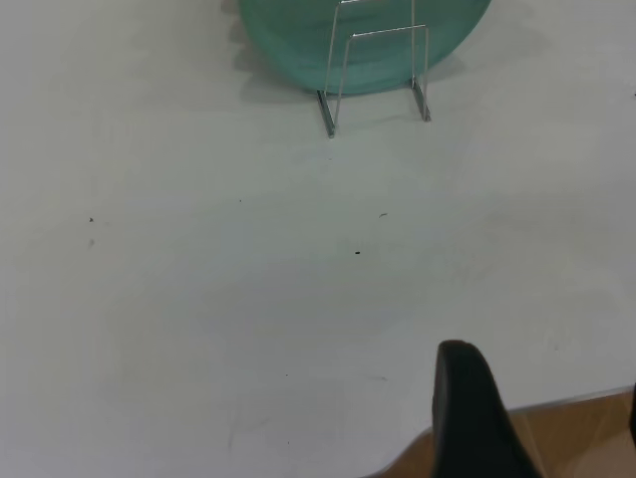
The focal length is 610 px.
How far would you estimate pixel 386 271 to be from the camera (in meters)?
0.469

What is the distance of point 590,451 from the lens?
1.336 feet

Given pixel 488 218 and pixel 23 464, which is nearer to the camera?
pixel 23 464

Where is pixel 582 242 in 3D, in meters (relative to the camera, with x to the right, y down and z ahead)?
(0.204, 0.003, 0.475)

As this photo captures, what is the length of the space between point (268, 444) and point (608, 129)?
37.7cm

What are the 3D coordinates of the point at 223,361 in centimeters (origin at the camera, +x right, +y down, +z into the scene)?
(-6.8, 8.7, 44.0)

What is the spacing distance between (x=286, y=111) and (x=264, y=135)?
31mm

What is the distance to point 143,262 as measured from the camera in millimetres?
477

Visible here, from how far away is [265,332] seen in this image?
0.449 meters

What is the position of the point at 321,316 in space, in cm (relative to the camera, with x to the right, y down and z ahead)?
(0.3, 5.8, 45.4)

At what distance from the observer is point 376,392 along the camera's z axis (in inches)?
16.85

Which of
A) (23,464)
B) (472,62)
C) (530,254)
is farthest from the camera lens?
(472,62)

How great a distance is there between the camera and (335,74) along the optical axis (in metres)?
0.528

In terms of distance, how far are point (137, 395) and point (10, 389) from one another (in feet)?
0.294

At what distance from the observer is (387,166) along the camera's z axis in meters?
0.512

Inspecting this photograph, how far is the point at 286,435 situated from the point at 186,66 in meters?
0.341

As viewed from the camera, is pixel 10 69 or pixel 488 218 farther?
pixel 10 69

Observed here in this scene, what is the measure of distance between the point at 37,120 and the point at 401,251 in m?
0.335

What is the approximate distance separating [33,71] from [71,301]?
236 millimetres

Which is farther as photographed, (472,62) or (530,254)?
(472,62)

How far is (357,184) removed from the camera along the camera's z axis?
505 mm

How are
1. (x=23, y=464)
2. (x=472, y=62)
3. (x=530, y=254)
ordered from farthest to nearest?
(x=472, y=62), (x=530, y=254), (x=23, y=464)

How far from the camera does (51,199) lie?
505 millimetres
